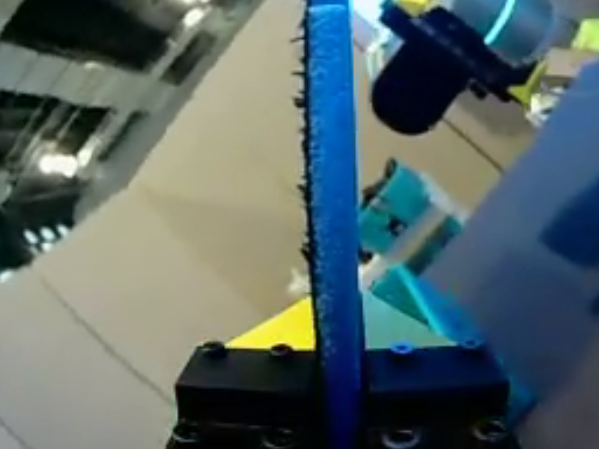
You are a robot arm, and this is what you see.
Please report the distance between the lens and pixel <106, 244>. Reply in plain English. I'd estimate 263 centimeters.
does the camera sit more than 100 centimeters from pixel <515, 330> no
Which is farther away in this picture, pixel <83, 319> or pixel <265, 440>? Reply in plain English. Farther: pixel <83, 319>
